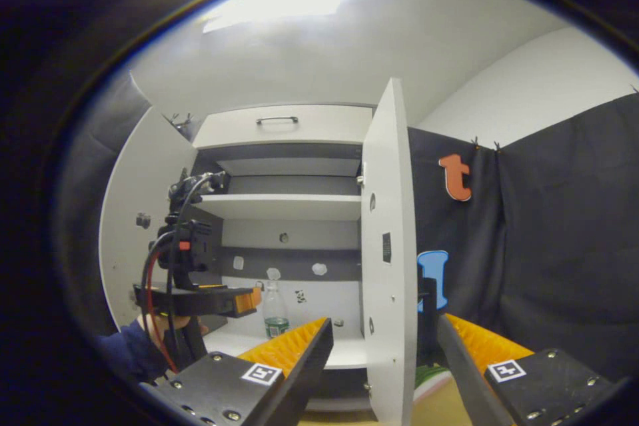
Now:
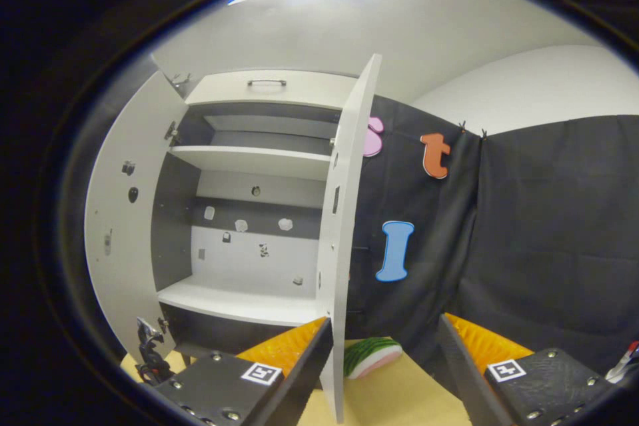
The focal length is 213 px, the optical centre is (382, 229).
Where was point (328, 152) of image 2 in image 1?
[355, 191]
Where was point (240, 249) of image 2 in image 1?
[275, 297]
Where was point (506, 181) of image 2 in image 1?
[528, 192]
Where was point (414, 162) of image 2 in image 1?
[437, 188]
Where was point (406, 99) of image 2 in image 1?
[414, 123]
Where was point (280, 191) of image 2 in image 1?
[309, 234]
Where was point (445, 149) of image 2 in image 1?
[464, 169]
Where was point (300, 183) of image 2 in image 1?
[328, 226]
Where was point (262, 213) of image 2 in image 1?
[293, 260]
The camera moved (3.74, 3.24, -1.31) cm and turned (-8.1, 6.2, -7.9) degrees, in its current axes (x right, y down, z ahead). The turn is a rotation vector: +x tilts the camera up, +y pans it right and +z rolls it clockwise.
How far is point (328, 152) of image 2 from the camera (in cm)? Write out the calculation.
In image 1: (355, 191)
Lens distortion: too large to triangulate
Estimated depth ≈ 66.0 cm
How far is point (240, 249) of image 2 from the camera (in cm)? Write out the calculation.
In image 1: (275, 297)
Lens distortion: too large to triangulate
Estimated depth ≈ 58.0 cm
